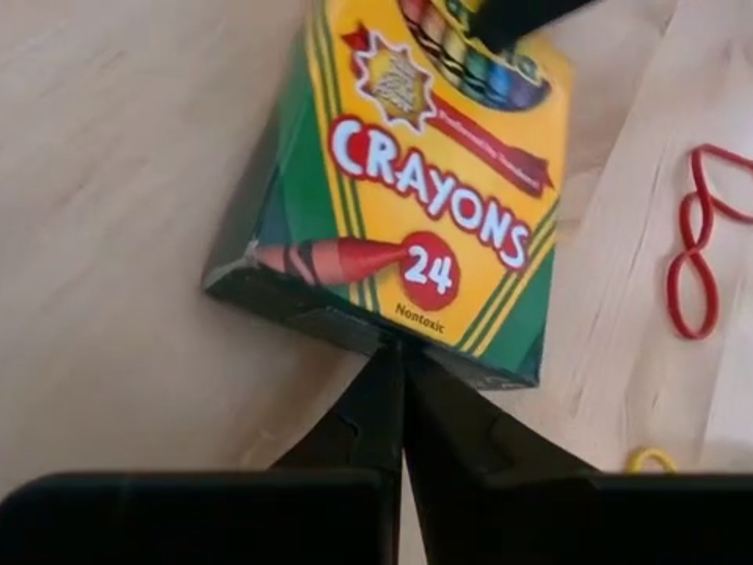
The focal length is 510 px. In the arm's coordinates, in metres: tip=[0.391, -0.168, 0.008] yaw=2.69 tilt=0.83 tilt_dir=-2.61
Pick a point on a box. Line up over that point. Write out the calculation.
Box: pixel (402, 259)
Where the gripper would land: (371, 382)
Gap right in the picture ≈ -0.011 m (as if seen from straight overhead; perspective puts the point's pixel right of the landing spot)
Gap up in the picture ≈ 0.019 m
Picture right, in the arm's axes = (cos(yaw), sin(yaw)) = (cos(2.69), sin(2.69)) = (-0.900, 0.436)
Picture up, in the arm's axes = (-sin(yaw), cos(yaw)) = (-0.436, -0.900)
Move = gap right × picture right + gap up × picture up = -0.011 × (-0.900, 0.436) + 0.019 × (-0.436, -0.900) = (0.002, -0.022) m
Target = tip + move = (0.391, -0.168) + (0.002, -0.022) = (0.393, -0.190) m
Length of the move = √(0.002² + (-0.022)²) = 0.022 m
Lined up already (within 0.02 m)? 0.022 ≥ 0.02, so no
